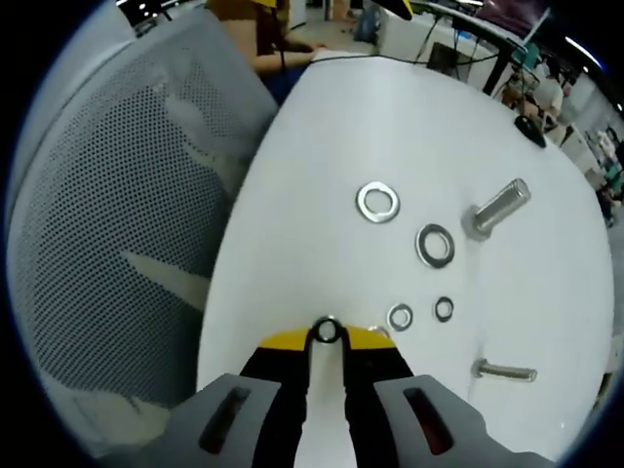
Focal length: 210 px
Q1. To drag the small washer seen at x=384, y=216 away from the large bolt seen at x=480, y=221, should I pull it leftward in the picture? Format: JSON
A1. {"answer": "yes"}

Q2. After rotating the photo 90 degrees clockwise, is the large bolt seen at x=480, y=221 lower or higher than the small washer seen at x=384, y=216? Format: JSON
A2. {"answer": "lower"}

